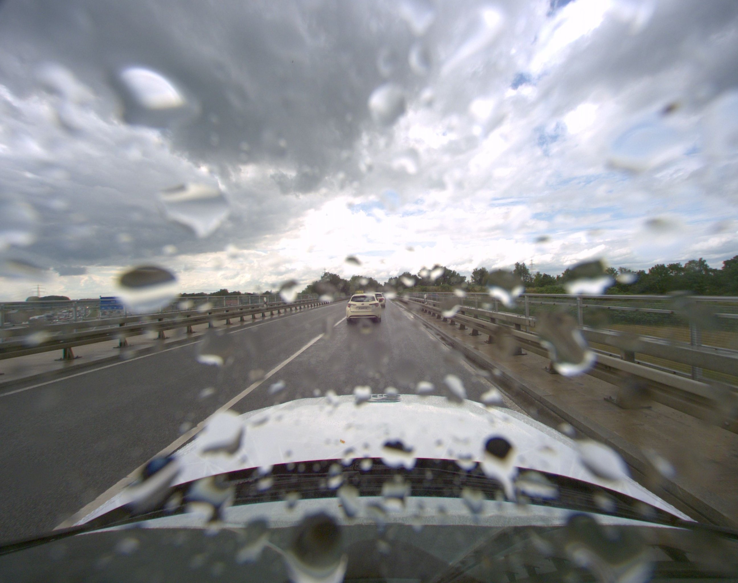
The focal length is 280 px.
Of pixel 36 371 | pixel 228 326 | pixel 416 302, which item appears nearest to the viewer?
pixel 36 371

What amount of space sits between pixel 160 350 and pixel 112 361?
3.60 feet

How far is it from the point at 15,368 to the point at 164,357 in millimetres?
2431

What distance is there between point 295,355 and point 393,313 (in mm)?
12577

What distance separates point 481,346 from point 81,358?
946 cm

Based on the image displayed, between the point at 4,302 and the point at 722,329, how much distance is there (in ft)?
380

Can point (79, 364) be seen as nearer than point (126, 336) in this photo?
Yes

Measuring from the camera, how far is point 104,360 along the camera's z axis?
6.37 m

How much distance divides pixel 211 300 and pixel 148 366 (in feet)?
40.9

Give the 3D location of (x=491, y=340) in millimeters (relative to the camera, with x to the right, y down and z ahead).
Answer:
(3126, 1338, 7351)

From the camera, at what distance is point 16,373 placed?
5.16 meters

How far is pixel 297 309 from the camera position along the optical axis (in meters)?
23.7

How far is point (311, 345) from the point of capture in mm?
7985

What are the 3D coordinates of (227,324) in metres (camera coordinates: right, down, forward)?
(-6.88, 1.62, 12.92)

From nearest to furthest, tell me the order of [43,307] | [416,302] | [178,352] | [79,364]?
1. [79,364]
2. [178,352]
3. [43,307]
4. [416,302]

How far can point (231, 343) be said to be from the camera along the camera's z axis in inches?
329

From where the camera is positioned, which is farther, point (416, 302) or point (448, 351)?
point (416, 302)

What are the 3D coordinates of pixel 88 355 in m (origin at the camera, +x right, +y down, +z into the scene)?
(-6.94, 1.56, 6.70)

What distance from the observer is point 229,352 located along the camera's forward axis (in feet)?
23.5

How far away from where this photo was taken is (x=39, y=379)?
5108 millimetres

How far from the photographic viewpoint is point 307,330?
1128cm

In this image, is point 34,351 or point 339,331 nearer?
point 34,351

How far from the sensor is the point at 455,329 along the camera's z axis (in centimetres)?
1010
